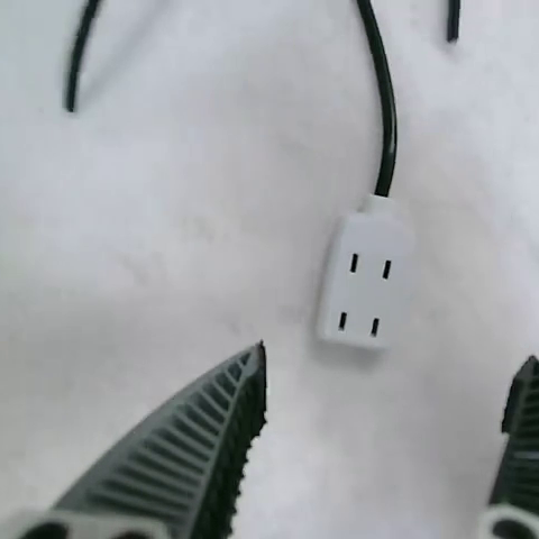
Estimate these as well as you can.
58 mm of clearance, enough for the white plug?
yes
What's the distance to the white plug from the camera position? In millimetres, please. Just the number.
186
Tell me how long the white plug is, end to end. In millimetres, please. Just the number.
56
